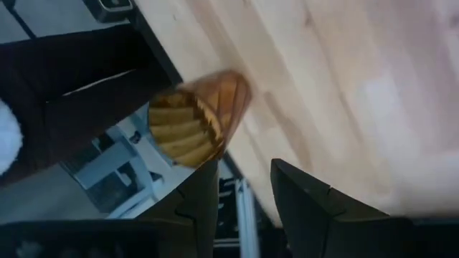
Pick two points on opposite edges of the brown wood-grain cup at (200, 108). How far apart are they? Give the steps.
Actual size: about 8.0 cm
Endpoints: (188, 82), (221, 155)
Apparent size = sqrt((221 - 188)^2 + (155 - 82)^2) = 80 px
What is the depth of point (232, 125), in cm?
23.7
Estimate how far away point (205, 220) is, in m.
0.069
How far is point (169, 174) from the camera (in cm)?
166.8
